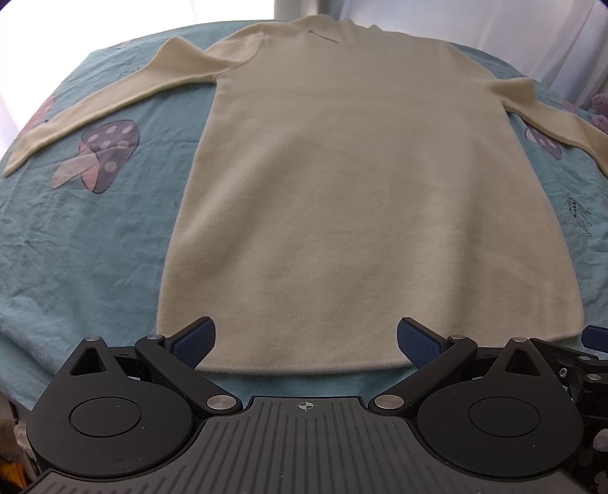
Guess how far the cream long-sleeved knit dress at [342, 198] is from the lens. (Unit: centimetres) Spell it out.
twenty-two centimetres
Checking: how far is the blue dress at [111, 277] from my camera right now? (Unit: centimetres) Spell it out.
blue dress not visible
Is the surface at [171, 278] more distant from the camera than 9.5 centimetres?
yes
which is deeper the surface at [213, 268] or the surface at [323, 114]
the surface at [323, 114]
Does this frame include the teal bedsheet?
yes
